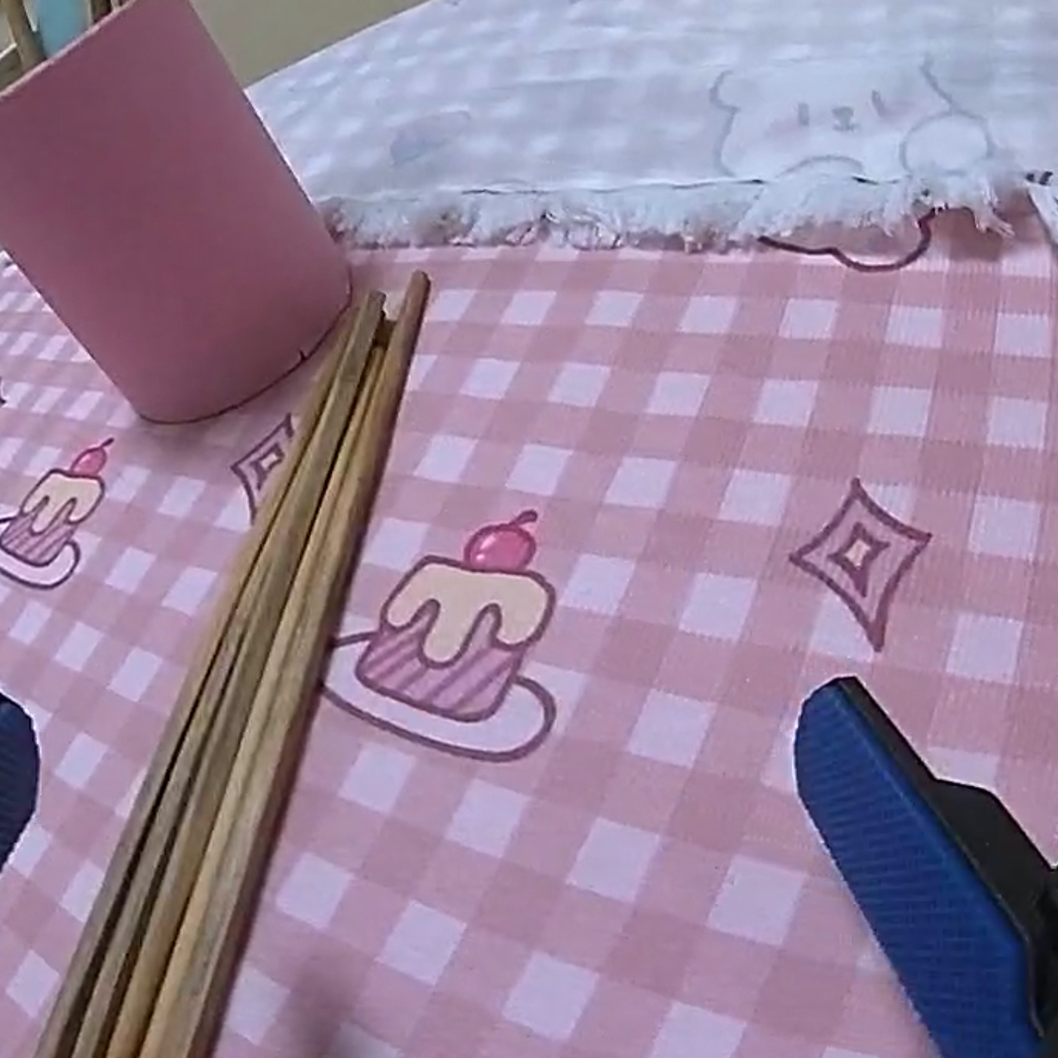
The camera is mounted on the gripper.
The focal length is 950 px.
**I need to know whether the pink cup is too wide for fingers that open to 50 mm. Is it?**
yes

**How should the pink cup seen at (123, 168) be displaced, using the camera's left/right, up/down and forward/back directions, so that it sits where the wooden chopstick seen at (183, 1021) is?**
right: 31 mm, then down: 170 mm, then back: 81 mm

